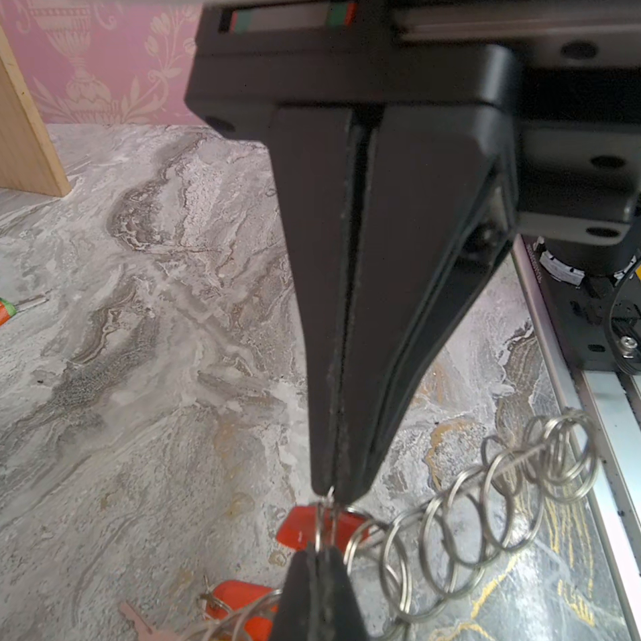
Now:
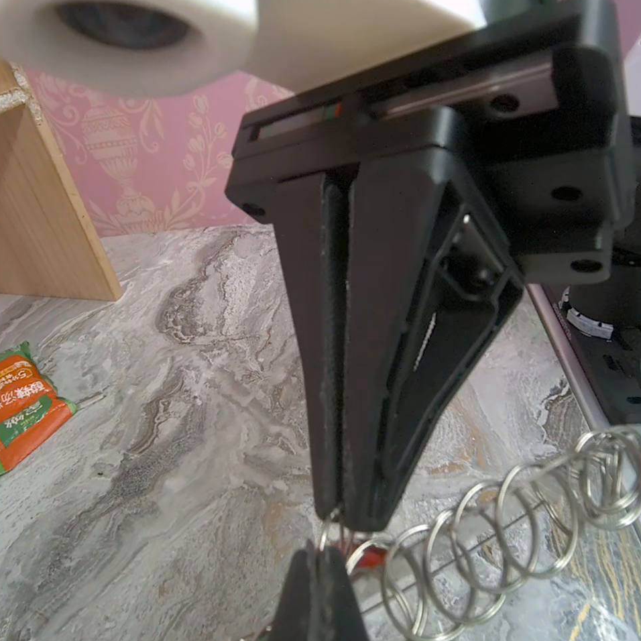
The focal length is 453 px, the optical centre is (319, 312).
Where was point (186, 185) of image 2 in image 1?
[148, 73]
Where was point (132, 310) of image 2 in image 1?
[81, 209]
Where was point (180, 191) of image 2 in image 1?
[140, 80]
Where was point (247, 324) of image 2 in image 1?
[208, 236]
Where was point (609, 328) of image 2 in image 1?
[580, 275]
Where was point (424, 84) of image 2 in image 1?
moved
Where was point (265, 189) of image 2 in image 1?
moved
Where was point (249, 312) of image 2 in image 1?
[212, 223]
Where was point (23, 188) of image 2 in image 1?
out of view
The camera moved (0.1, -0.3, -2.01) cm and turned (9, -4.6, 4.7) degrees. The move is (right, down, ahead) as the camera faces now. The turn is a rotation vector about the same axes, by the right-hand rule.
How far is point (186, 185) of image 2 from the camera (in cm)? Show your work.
In image 1: (148, 73)
Lens distortion: small, but non-square pixels can throw off triangulation
Depth by eye ≈ 68.4 cm
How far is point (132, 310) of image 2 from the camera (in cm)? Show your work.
In image 1: (81, 209)
Lens distortion: small, but non-square pixels can throw off triangulation
Depth by eye ≈ 49.6 cm
